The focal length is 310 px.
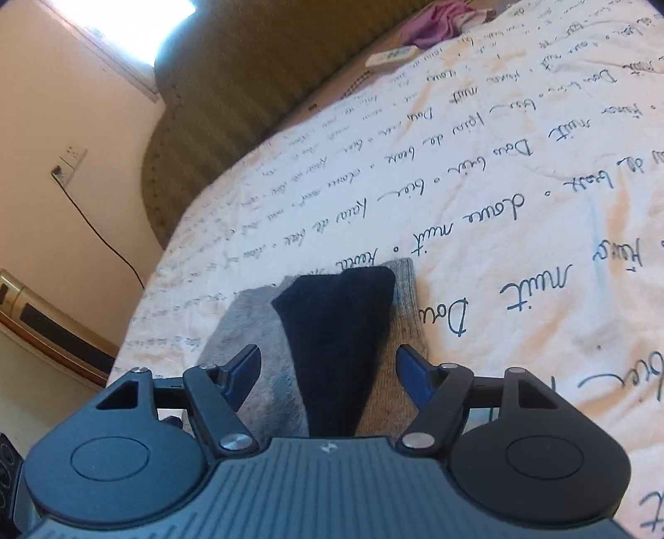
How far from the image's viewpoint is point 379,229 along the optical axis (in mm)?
262

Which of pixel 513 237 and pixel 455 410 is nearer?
pixel 455 410

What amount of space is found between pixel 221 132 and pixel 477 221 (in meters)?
0.962

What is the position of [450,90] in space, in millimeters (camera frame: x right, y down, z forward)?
(149, -231, 309)

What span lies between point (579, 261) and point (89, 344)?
3.885 ft

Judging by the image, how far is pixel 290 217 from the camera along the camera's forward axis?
0.393 metres

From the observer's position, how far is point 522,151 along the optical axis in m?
0.200

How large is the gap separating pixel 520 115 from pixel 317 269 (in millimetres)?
248

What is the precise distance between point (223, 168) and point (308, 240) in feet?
2.597

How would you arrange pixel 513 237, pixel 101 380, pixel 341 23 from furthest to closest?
pixel 101 380 → pixel 341 23 → pixel 513 237

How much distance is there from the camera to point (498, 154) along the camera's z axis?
217mm

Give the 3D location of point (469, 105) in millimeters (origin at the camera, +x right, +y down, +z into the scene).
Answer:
(154, -188, 275)

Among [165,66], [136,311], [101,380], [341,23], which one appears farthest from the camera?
[101,380]

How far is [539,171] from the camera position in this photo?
180 millimetres

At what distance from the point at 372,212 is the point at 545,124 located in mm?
186

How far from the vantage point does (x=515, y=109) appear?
0.745 feet

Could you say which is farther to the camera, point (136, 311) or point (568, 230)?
point (136, 311)

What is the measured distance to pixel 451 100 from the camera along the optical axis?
0.298 m

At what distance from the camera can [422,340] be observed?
0.570ft

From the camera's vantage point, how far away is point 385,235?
0.827 feet

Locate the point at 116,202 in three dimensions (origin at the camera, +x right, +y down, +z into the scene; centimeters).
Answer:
(-71.9, -25.4, 85.0)

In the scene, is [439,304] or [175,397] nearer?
[175,397]

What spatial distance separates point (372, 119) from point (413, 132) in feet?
0.345
